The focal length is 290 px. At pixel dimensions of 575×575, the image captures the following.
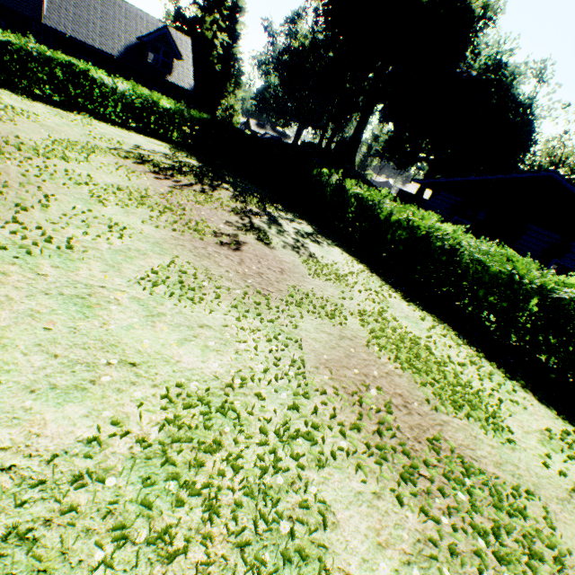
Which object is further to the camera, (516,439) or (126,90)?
(126,90)

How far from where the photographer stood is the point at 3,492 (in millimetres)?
2004

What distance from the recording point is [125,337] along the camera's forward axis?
3.65 m

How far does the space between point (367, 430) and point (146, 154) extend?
14.5m

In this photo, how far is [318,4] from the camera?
4253 cm

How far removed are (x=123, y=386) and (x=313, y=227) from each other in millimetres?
10558

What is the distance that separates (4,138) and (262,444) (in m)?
11.3

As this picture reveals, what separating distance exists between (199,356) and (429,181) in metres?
17.6

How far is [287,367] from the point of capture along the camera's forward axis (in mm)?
4082

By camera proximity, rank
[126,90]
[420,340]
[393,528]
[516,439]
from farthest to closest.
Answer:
[126,90] → [420,340] → [516,439] → [393,528]

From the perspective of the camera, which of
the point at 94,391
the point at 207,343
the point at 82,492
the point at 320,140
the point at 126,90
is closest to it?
the point at 82,492

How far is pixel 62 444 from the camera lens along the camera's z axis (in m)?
2.39

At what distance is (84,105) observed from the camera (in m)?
16.2

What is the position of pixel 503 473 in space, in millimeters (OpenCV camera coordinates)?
(2871, 2465, 3820)

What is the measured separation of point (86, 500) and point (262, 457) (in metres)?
1.41

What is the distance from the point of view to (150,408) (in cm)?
284

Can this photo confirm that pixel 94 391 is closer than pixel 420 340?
Yes

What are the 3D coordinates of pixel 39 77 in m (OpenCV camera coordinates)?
(-13.68, -11.60, 15.89)

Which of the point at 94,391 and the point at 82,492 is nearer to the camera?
the point at 82,492

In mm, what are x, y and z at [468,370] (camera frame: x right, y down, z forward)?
(3827, 1757, 6078)

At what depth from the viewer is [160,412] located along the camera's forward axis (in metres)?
2.94

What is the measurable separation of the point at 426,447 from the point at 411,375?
1.48 metres

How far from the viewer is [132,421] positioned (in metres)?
2.75
